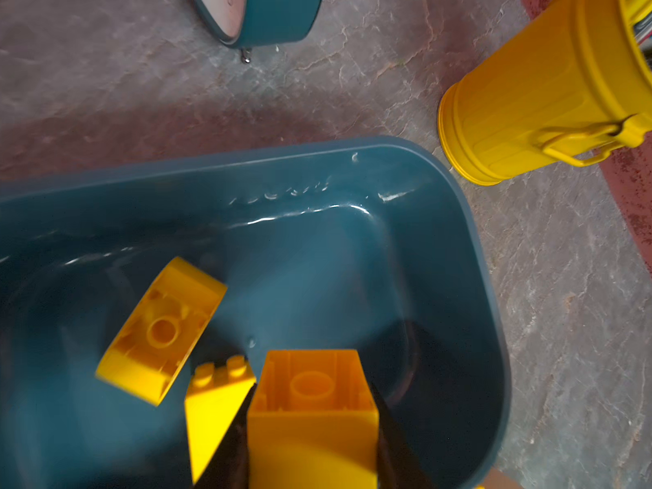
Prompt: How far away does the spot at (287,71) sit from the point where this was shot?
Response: ~193 millimetres

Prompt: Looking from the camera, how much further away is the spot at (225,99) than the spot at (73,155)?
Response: ~34 millimetres

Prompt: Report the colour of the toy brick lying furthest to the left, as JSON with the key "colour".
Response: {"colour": "yellow"}

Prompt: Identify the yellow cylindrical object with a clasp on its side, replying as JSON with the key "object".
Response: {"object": "container"}

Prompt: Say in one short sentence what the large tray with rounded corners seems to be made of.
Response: It seems to be made of plastic.

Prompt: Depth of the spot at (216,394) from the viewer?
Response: ~124 millimetres

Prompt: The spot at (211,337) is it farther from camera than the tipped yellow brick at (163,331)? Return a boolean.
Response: true

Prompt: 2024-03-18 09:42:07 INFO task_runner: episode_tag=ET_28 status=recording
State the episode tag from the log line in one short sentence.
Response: The episode tag is ET_28.

